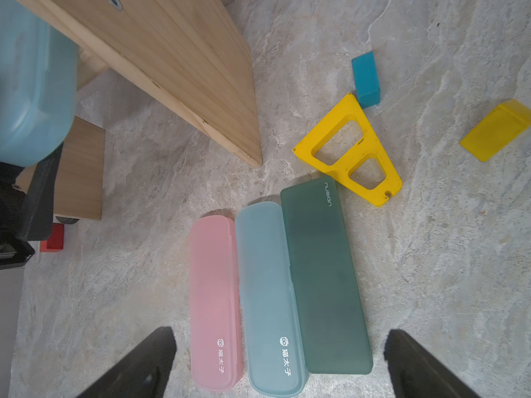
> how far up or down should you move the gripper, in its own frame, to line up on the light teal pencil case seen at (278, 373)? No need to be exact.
Down 20 centimeters.
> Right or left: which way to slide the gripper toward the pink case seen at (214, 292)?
Left.
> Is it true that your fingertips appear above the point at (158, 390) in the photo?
Yes.
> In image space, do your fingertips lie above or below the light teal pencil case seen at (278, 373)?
Above.
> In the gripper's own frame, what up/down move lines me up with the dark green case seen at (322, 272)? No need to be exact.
Down 9 centimeters.
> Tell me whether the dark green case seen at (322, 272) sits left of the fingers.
No.
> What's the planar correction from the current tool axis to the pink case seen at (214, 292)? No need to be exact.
Left 10 centimeters / down 16 centimeters.
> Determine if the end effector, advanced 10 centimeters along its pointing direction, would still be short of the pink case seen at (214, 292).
Yes.
